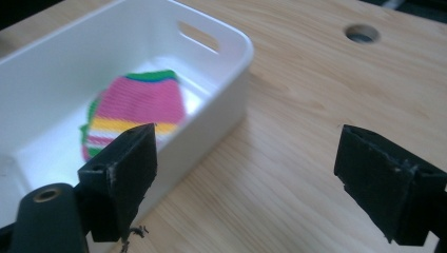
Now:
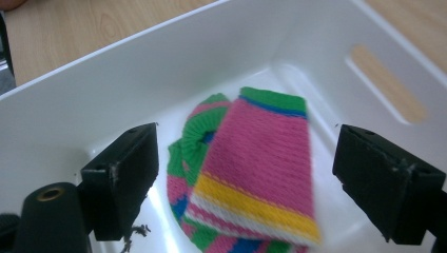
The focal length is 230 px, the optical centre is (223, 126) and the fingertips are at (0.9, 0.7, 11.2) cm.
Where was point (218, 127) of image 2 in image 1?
[104, 97]
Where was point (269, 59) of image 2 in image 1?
[145, 57]
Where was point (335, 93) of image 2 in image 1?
[191, 60]
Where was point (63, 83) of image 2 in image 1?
out of view
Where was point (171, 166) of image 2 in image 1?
[81, 141]
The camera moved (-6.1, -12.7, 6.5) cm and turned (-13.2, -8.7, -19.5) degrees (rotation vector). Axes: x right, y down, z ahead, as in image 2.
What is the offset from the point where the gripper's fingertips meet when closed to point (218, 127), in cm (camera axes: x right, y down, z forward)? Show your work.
Match in image 1: (104, 97)
Lens distortion: small
Without the rotation = (104, 97) rotated by (13.2, 8.7, 19.5) degrees = (163, 11)
Disparity in y = 11 - 127 = -116 px
Pixels from centre = 11 - 126 = -115 px
Depth = (focal length × move down - pixels from centre × move ahead) / disparity = (230 × (-12.7) - (-115) × 6.5) / (-116) = (-2921 - (-747.5)) / (-116) = -2173.5 / (-116) = 18.7 cm
Right of the camera = (x - centre x) × depth / focal length = (218 - 223) × 18.7 / 230 = -0.4 cm
Down from the camera = (y - centre y) × depth / focal length = (127 - 126) × 18.7 / 230 = 0.1 cm
Offset = (right, down, depth) - fingertips = (-0.4, 0.1, 18.7) - (0.9, 0.7, 11.2) = (-1.3, -0.6, 7.5) cm
Between the fingers? no
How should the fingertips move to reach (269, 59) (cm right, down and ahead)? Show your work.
Match in image 1: (145, 57)
Lens distortion: small
Without the rotation = (145, 57) rotated by (13.2, 8.7, 19.5) degrees = (214, -21)
Disparity in y = -21 - 59 = -80 px
Pixels from centre = -21 - 126 = -147 px
Depth = (focal length × move down - pixels from centre × move ahead) / disparity = (230 × (-12.7) - (-147) × 6.5) / (-80) = (-2921 - (-955.5)) / (-80) = -1965.5 / (-80) = 24.6 cm
Right of the camera = (x - centre x) × depth / focal length = (269 - 223) × 24.6 / 230 = 4.9 cm
Down from the camera = (y - centre y) × depth / focal length = (59 - 126) × 24.6 / 230 = -7.2 cm
Offset = (right, down, depth) - fingertips = (4.9, -7.2, 24.6) - (0.9, 0.7, 11.2) = (4.0, -7.9, 13.4) cm
Between the fingers? no
